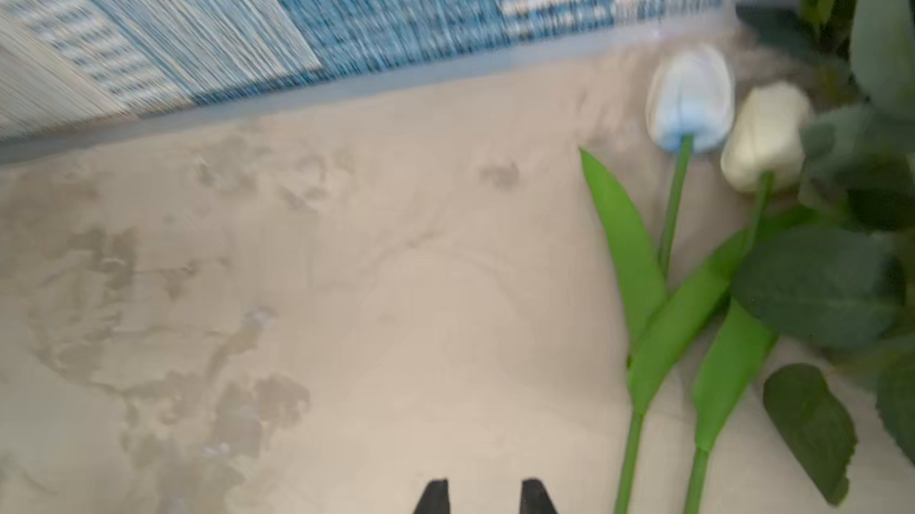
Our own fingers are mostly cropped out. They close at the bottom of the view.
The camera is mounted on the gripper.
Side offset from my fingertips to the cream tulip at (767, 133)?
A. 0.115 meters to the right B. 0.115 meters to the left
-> A.
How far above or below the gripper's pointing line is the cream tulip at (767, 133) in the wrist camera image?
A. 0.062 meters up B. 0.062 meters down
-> A.
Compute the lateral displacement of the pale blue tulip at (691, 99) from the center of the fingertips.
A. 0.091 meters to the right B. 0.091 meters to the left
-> A.
